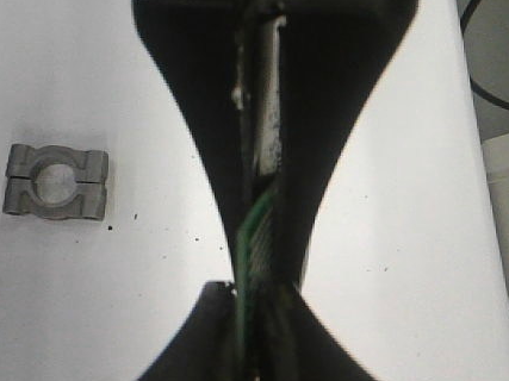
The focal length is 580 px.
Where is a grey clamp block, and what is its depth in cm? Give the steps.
Position in the image: (86, 203)
Endpoints: (8, 178), (105, 187)
Size in pixels = √((105 - 8)² + (187 - 178)²) = 97 px
Physical size ≈ 5.2 cm
Distance from the camera = focal length × physical size / size in pixels = 580 × 5.2 / 97 = 31.1 cm
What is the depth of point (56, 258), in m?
0.315
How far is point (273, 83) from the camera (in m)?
0.117
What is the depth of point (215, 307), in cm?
10.9
